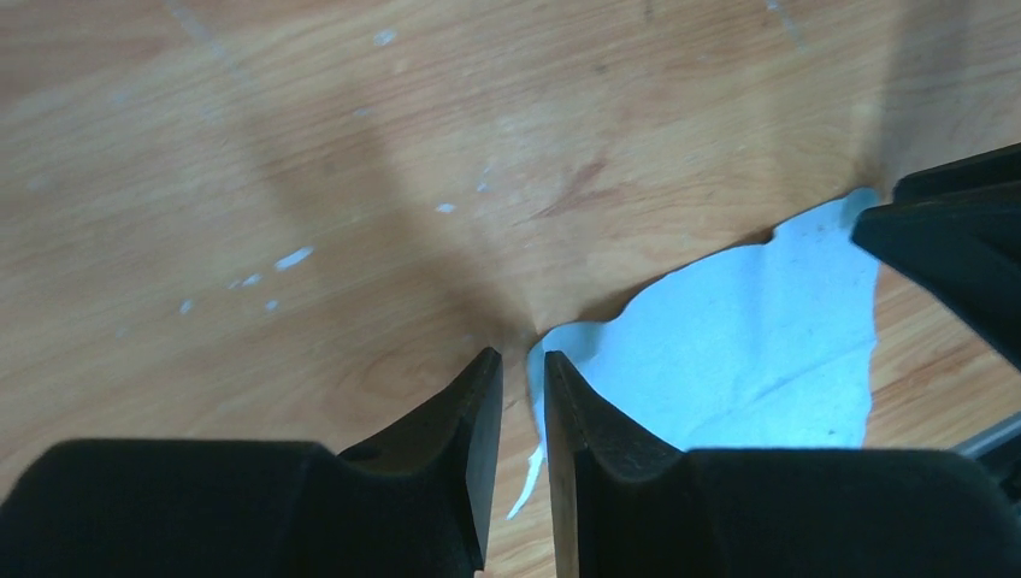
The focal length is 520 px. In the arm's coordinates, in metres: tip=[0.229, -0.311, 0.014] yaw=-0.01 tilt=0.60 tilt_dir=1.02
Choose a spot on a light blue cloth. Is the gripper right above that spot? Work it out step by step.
Light blue cloth: at (729, 360)
Going straight down, the gripper lands at: (511, 350)
Gap right in the image ≈ 0.082 m
Gap up in the image ≈ -0.017 m
Image right, in the arm's axes = (cos(yaw), sin(yaw)) = (cos(-0.01), sin(-0.01)) = (1.000, -0.010)
Image up, in the arm's axes = (-sin(yaw), cos(yaw)) = (0.010, 1.000)
Move = gap right * image right + gap up * image up = 0.082 * (1.000, -0.010) + (-0.017) * (0.010, 1.000) = (0.082, -0.018) m
New position = tip + move = (0.229, -0.311) + (0.082, -0.018) = (0.311, -0.329) m
Distance to move = sqrt(0.082^2 + (-0.018)^2) = 0.084 m
Lined up (within 0.02 m)? 0.084 >= 0.02, so no
